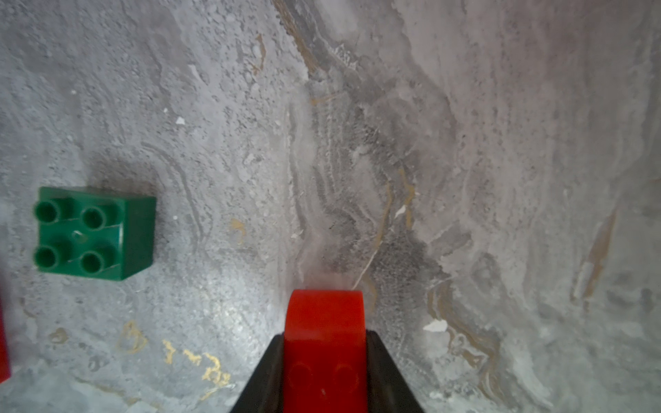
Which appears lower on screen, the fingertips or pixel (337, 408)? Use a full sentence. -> Pixel (337, 408) is lower in the image.
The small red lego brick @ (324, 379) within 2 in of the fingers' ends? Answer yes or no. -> yes
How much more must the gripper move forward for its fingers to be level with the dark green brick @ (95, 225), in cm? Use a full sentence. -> Counting only the direction the gripper points, the dark green brick @ (95, 225) is ahead of the jaw tips by 1.5 cm.
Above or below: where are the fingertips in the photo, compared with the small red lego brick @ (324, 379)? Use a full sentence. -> In the photo, the fingertips are above the small red lego brick @ (324, 379).
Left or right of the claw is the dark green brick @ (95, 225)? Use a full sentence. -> To line up with the dark green brick @ (95, 225), the gripper must shift left.
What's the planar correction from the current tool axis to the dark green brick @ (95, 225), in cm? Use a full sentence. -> The sideways and vertical offset from the gripper's axis to the dark green brick @ (95, 225) is 8.8 cm left and 4.3 cm up.
